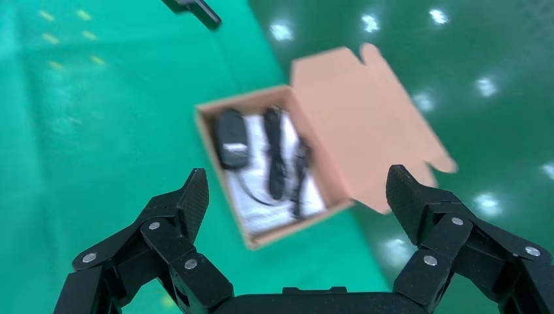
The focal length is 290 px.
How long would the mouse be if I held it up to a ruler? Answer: Around 10.6 centimetres, longest side.
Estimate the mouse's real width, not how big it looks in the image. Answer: Something like 5.6 centimetres.
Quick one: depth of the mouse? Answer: That's 47.0 centimetres.
